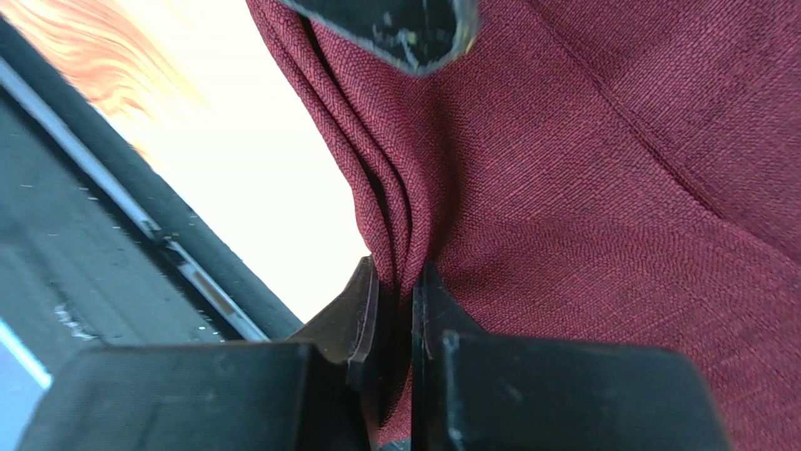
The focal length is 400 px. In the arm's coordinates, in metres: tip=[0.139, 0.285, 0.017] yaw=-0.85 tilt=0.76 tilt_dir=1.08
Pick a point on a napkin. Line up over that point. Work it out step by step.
Napkin: pixel (602, 188)
Spot straight below the gripper: (399, 266)
Error right in the picture: about 0.068 m
Error up in the picture: about 0.032 m
Picture right, in the arm's axes = (cos(yaw), sin(yaw)) = (cos(-0.85), sin(-0.85)) = (0.660, -0.751)
Picture up, in the arm's axes = (-sin(yaw), cos(yaw)) = (0.751, 0.660)
Move = error right * picture right + error up * picture up = 0.068 * (0.660, -0.751) + 0.032 * (0.751, 0.660) = (0.069, -0.030) m
Target = tip + move = (0.139, 0.285) + (0.069, -0.030) = (0.208, 0.255) m
Length of the move = sqrt(0.069^2 + (-0.030)^2) = 0.075 m
Lined up to begin with (within 0.02 m)? 0.075 >= 0.02, so no
